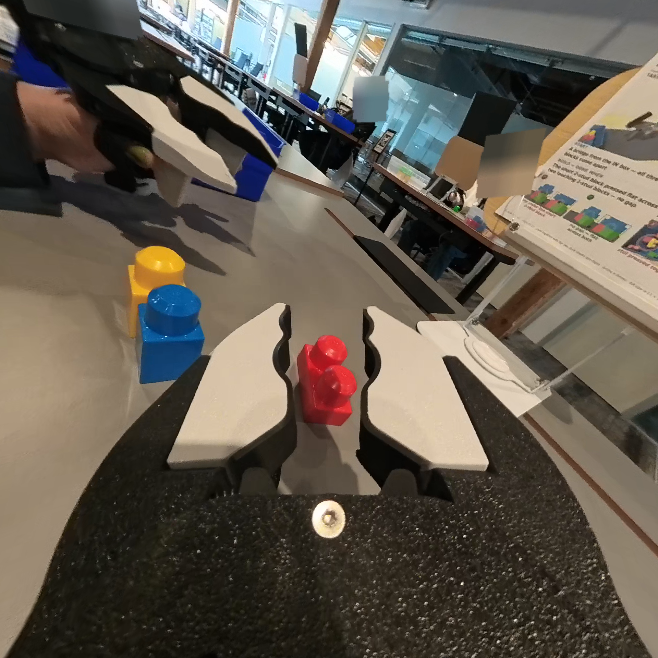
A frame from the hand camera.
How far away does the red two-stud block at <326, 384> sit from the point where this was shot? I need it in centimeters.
19.0 cm.
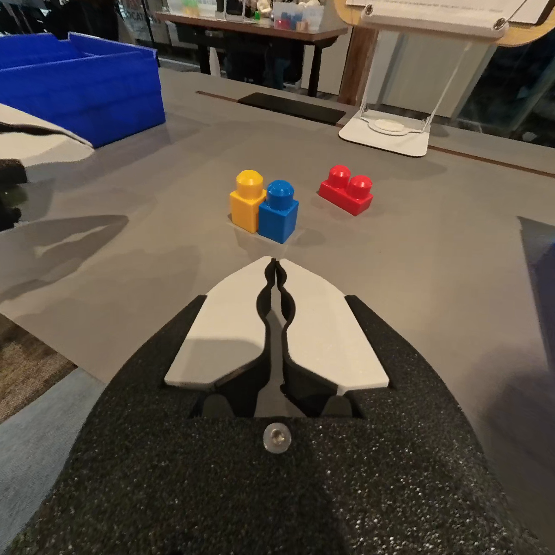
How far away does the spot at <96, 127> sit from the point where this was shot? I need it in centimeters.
35.1 cm.
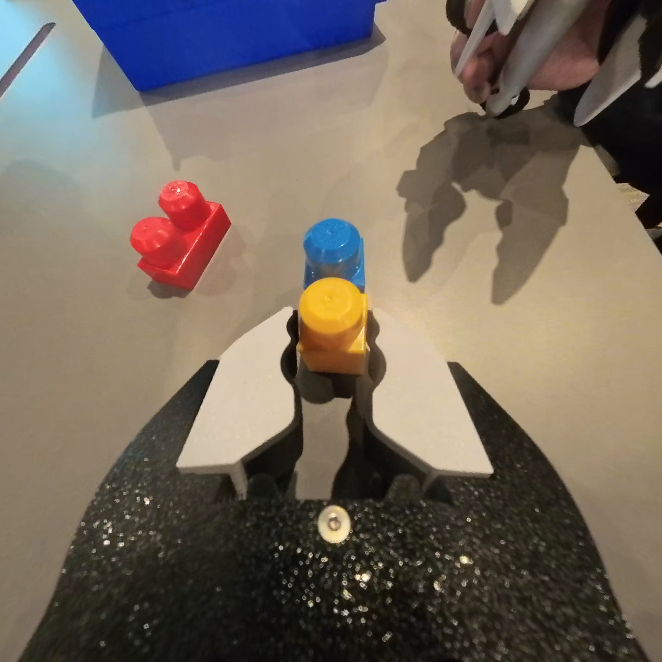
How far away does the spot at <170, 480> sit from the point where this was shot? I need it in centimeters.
6.0 cm.
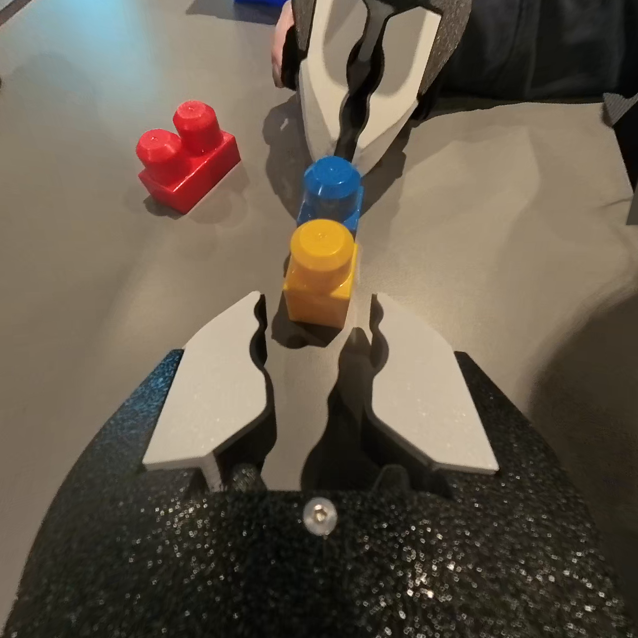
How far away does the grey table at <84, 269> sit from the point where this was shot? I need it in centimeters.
18.0 cm.
